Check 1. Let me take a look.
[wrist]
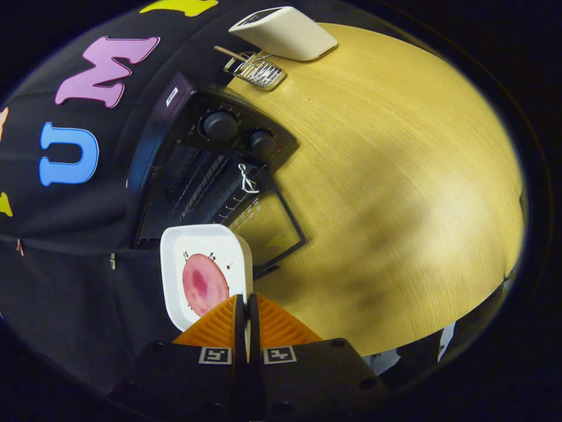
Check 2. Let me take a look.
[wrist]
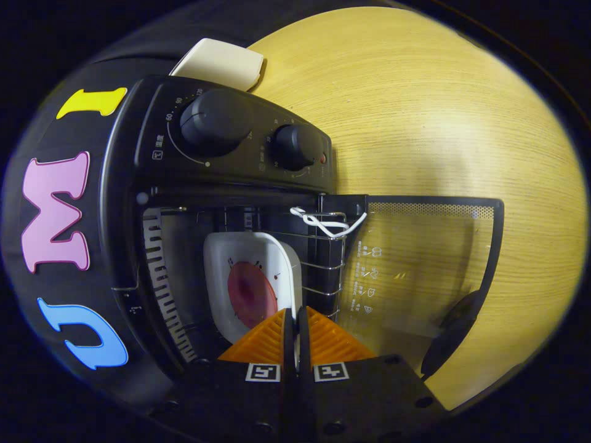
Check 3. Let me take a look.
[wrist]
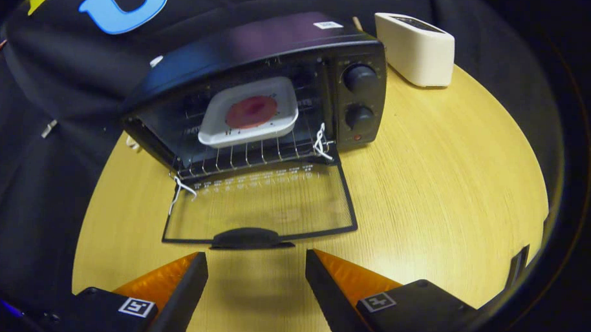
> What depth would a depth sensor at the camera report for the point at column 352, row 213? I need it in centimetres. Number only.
27.9
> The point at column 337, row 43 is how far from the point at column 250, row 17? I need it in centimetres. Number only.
58.3
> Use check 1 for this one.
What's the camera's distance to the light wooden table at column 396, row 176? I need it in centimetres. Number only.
21.6
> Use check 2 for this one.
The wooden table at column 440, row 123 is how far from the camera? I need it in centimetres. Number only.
14.1
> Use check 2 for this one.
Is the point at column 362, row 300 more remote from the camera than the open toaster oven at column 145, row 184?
yep
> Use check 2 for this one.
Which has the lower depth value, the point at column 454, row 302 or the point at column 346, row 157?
point at column 454, row 302
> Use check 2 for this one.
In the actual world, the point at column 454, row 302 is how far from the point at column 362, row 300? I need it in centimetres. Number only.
10.5
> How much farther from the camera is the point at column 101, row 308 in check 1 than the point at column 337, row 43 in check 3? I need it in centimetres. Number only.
21.6
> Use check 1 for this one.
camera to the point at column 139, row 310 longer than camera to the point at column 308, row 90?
yep
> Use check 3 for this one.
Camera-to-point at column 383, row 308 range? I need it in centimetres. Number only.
6.3
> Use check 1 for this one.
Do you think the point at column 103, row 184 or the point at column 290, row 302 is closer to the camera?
point at column 290, row 302
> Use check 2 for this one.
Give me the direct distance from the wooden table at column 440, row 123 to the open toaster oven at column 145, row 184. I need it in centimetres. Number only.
24.4
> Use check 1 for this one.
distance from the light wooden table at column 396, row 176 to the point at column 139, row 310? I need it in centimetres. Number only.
88.5
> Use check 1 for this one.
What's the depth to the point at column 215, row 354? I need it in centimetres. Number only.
5.6
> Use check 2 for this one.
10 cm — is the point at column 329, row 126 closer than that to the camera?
nope
